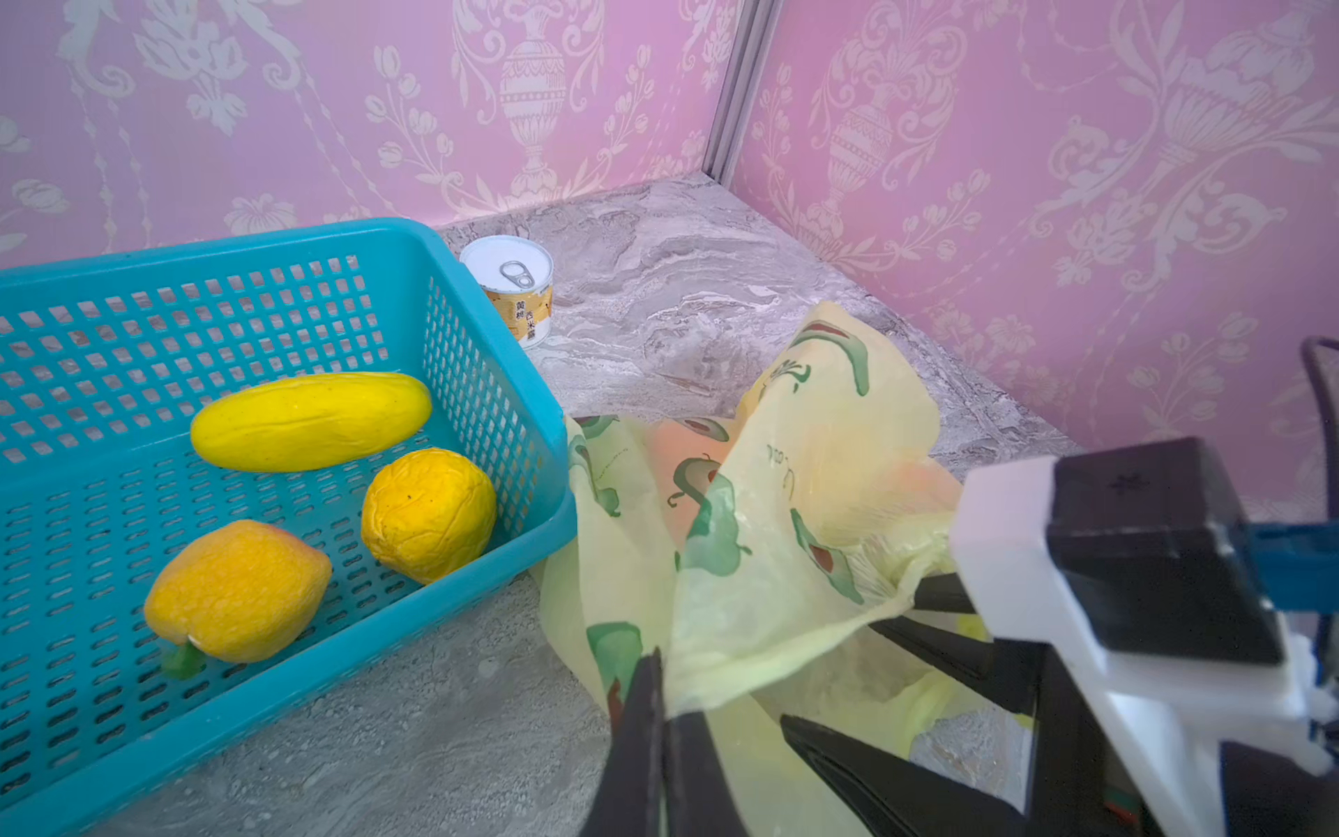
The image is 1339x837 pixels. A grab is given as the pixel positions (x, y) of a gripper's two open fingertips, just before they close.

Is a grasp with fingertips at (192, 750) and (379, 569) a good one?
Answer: No

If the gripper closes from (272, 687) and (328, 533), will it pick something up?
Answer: No

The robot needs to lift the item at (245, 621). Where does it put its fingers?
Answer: [[139, 700], [331, 532]]

